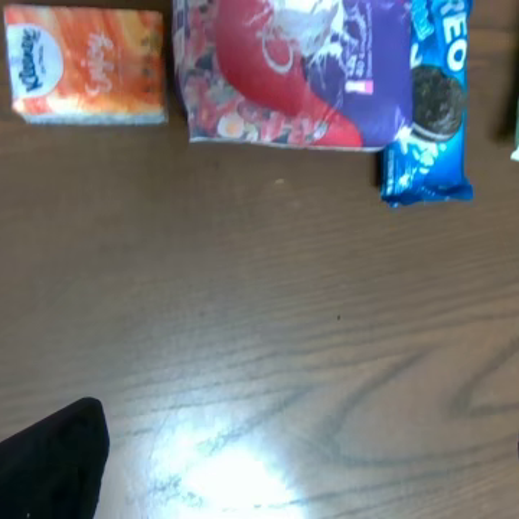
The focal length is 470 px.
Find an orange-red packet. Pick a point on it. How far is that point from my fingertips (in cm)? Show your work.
Where the fingertips would meet: at (307, 426), depth ≈ 9.5 cm
Orange-red packet: at (85, 59), depth ≈ 23.1 cm
Ahead = object depth - fingertip depth = 23.1 - 9.5 = 13.6 cm
Right of the fingertips ≈ -11.2 cm
Down from the fingertips ≈ -13.4 cm
Distance = sqrt(ahead^2 + right^2 + down^2) = sqrt(13.6^2 + (-11.2)^2 + (-13.4)^2) = 22.1 cm
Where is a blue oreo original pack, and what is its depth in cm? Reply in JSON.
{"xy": [421, 159], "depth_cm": 28.1}
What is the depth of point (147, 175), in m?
0.27
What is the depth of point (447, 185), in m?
0.29
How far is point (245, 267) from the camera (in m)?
0.28
